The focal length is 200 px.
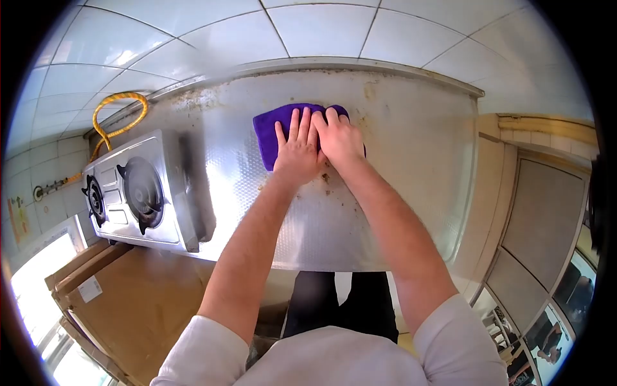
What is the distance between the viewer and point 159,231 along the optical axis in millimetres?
480

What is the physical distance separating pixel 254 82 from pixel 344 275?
3.073ft

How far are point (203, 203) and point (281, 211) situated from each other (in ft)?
1.035

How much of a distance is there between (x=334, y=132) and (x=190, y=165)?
0.407m

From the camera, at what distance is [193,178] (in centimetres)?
50.8

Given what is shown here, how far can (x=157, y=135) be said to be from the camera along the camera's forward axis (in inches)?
14.74

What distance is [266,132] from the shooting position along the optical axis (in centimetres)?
43.6

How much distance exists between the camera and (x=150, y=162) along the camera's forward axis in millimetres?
403

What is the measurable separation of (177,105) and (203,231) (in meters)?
0.401

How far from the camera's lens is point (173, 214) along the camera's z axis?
0.454 m

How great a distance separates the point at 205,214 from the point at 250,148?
24.5 centimetres

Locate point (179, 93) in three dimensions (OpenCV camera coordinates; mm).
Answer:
(-360, -321, 426)

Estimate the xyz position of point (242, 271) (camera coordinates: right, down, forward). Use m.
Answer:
(-0.085, 0.093, 0.254)

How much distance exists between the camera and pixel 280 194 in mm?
350

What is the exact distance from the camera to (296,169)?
0.396m

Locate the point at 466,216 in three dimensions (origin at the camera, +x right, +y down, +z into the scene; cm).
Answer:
(50.8, 4.1, 46.1)

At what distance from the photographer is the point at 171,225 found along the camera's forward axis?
1.525 ft

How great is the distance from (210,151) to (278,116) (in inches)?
8.25
